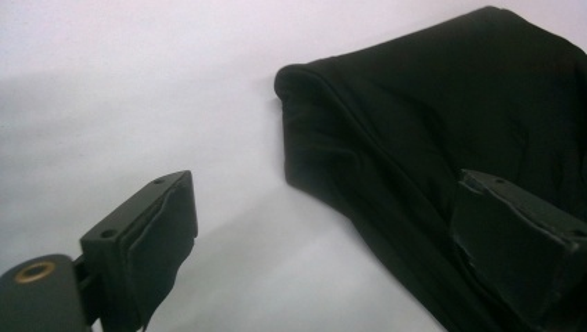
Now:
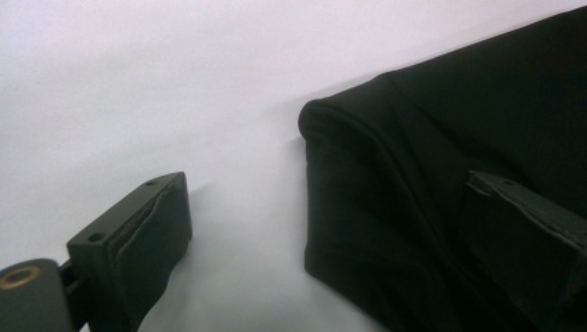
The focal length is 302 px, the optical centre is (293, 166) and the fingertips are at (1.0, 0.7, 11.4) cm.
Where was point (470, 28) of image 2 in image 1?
[399, 27]
